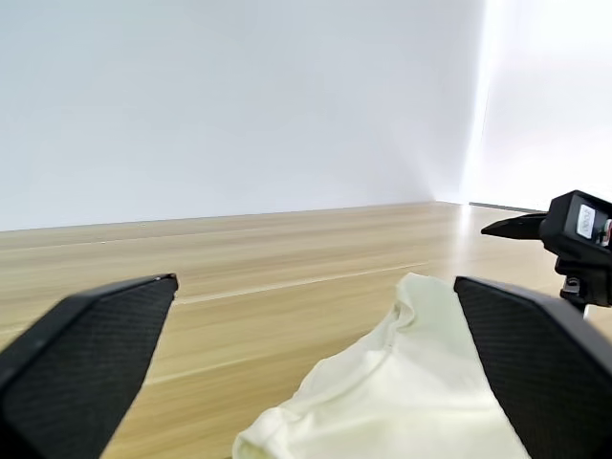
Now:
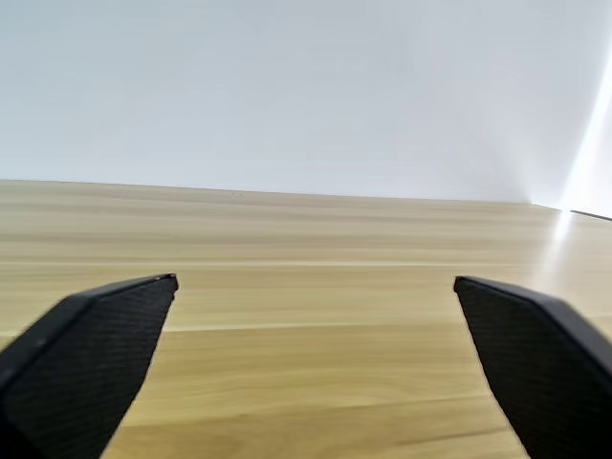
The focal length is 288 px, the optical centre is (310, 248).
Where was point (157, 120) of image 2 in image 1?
[41, 157]
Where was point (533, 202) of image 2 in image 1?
[436, 199]
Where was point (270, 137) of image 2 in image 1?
[176, 163]
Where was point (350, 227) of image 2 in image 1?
[266, 248]
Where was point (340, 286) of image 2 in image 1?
[245, 317]
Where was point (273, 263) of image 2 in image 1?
[176, 303]
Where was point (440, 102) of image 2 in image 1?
[341, 118]
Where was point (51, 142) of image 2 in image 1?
out of view
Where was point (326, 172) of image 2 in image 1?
[243, 193]
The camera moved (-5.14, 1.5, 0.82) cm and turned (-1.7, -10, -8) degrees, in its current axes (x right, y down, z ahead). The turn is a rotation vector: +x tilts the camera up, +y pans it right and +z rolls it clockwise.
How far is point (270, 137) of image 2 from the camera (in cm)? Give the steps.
In image 1: (176, 163)
Lens distortion: small
Without the rotation = (176, 163) rotated by (1.7, 10, 8) degrees = (245, 145)
Parallax in x = 245 - 270 = -25 px
Pixels from centre = 245 - 310 = -65 px
Depth = (focal length * move right - pixels from centre * move ahead) / parallax = (288 * (-5.14) - (-65) * 0.82) / (-25) = (-1480.32 - (-53.3)) / (-25) = -1427.02 / (-25) = 57.1 cm
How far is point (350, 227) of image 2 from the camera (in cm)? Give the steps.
In image 1: (266, 248)
Lens distortion: small
Without the rotation = (266, 248) rotated by (1.7, 10, 8) degrees = (317, 237)
Parallax in x = 317 - 350 = -33 px
Pixels from centre = 317 - 310 = 7 px
Depth = (focal length * move right - pixels from centre * move ahead) / parallax = (288 * (-5.14) - 7 * 0.82) / (-33) = (-1480.32 - 5.74) / (-33) = -1486.06 / (-33) = 45.0 cm
